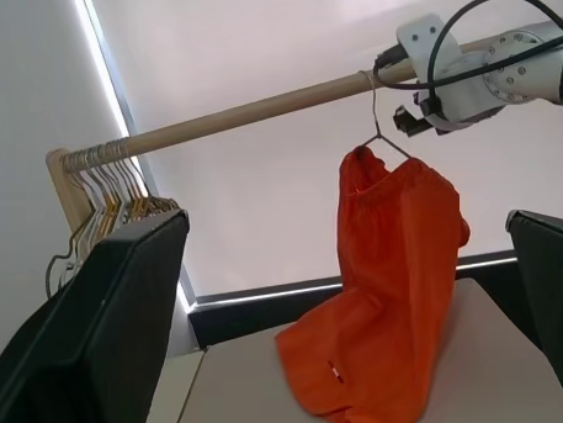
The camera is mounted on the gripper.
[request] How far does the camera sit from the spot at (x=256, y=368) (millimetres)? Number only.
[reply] 622
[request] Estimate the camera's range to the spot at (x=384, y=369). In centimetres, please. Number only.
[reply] 51.1
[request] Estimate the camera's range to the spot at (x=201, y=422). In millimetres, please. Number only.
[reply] 544
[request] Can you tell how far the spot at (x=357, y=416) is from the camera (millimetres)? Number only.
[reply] 449
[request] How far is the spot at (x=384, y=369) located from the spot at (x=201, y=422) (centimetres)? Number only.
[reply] 21.2
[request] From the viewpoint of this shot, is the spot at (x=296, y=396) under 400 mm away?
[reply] no
